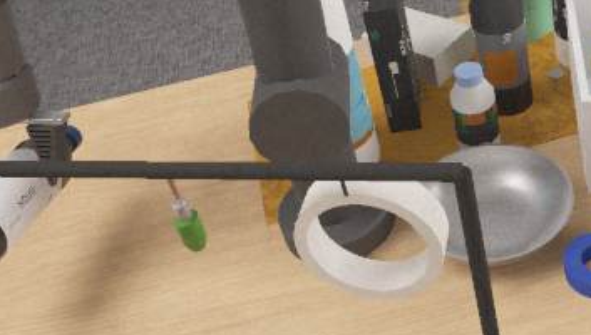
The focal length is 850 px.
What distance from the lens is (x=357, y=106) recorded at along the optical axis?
35.94 inches

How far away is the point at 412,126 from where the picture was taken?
99.8 cm

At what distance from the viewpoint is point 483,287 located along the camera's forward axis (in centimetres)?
50.8

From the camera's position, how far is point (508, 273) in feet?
2.656

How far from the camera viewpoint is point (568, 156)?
2.966 feet
